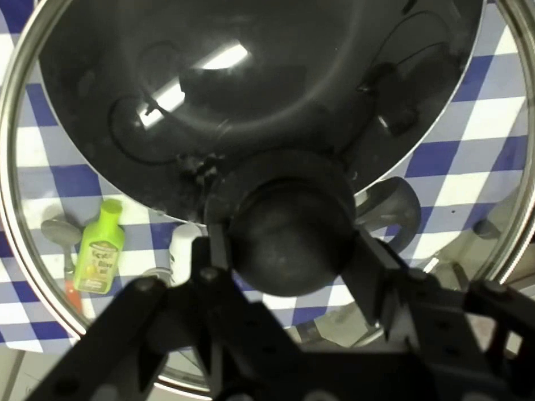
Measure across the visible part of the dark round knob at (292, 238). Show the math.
Physical size ≈ 4.2 cm
Edges: (283, 182), (301, 294)
Size in the image = √((301 - 283)² + (294 - 182)²) = 113 px
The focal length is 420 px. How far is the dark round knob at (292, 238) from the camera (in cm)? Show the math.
Depth = focal length × physical size / size in the image = 420 × 4.2 / 113 = 15.6 cm
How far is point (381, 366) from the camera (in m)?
0.092
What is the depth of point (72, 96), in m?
0.186
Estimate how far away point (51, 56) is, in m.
0.178
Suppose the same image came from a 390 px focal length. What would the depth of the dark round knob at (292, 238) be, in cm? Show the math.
Depth = focal length × physical size / size in the image = 390 × 4.2 / 113 = 14.5 cm
